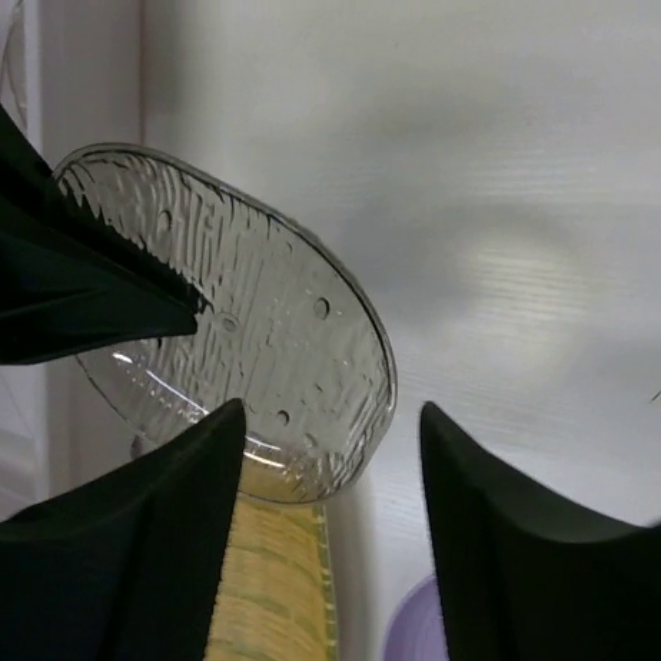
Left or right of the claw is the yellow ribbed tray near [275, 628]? left
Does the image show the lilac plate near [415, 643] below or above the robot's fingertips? below
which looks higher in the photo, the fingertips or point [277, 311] point [277, 311]
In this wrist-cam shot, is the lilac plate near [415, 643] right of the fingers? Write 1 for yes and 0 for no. 1
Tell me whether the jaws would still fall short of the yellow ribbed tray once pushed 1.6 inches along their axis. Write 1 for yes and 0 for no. 0
